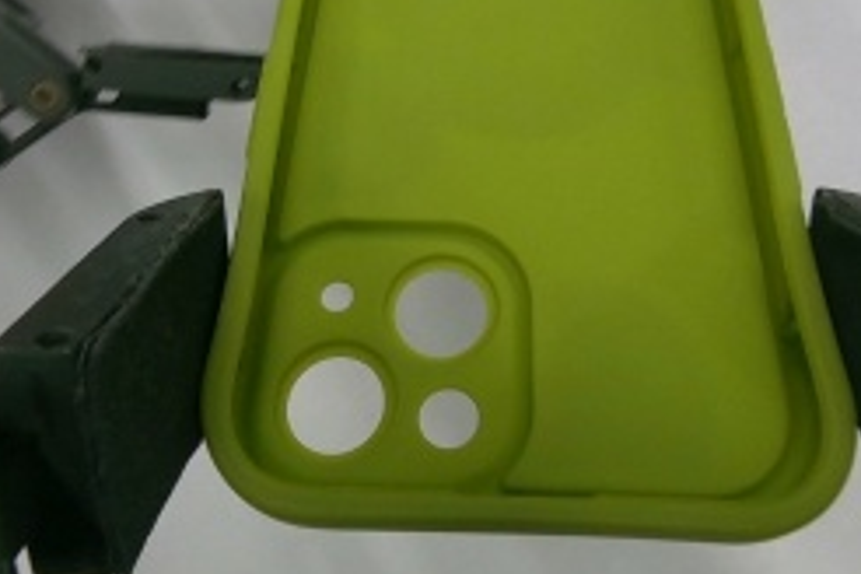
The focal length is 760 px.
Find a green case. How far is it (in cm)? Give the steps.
Location: (526, 169)
Edges: (250, 152), (789, 152)
Apparent size = 789 - 250 = 539 px
Real size: about 6.8 cm
Depth = focal length * real size / apparent size = 760 * 6.8 / 539 = 9.6 cm
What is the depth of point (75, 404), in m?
0.06
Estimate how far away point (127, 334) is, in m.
0.07
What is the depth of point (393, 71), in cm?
11.3
